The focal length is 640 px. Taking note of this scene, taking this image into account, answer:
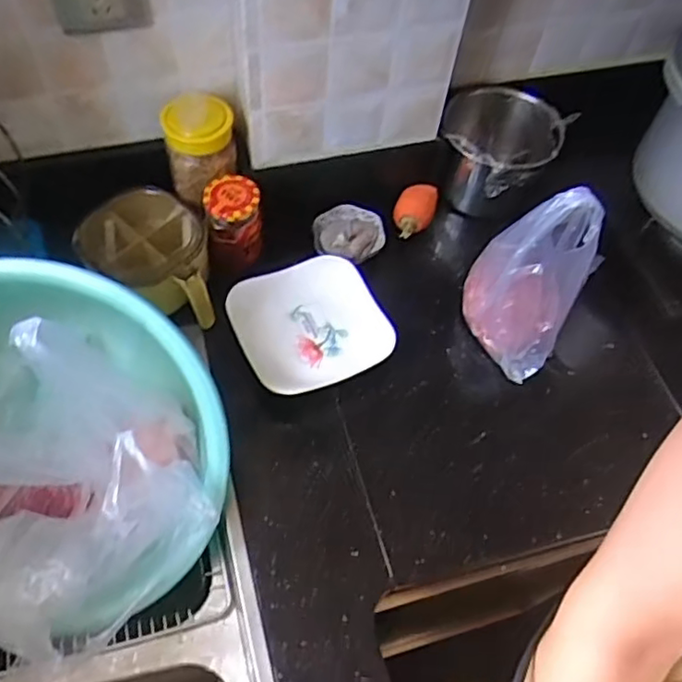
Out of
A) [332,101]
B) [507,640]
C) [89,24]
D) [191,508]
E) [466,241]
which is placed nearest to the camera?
[191,508]

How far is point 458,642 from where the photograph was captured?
125.1 cm

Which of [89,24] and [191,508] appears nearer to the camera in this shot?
[191,508]

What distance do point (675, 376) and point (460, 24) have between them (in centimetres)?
47.8

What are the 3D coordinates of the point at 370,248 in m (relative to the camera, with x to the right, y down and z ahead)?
(0.038, -0.118, 0.832)

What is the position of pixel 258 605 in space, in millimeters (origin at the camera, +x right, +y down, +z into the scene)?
(-81, 262, 614)

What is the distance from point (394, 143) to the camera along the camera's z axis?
844 mm

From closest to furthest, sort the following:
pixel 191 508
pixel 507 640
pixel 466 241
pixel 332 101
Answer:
pixel 191 508 → pixel 332 101 → pixel 466 241 → pixel 507 640

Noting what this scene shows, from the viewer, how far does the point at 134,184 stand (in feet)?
2.641

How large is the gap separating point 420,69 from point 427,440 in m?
0.426

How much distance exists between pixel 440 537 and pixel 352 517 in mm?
95

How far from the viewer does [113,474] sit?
59.6 centimetres

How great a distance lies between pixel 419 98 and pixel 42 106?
437 millimetres

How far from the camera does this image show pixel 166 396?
685 millimetres

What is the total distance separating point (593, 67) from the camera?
956mm

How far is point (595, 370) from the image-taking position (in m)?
0.795

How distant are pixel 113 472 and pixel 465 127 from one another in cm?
68.6

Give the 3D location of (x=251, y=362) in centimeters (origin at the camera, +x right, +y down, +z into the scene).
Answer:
(-10.1, 2.4, 71.3)

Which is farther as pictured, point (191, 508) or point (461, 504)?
point (461, 504)

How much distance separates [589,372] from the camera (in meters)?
0.794

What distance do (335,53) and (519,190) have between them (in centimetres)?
31.4

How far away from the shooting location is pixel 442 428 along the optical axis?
73.9 cm

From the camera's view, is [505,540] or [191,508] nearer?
[191,508]
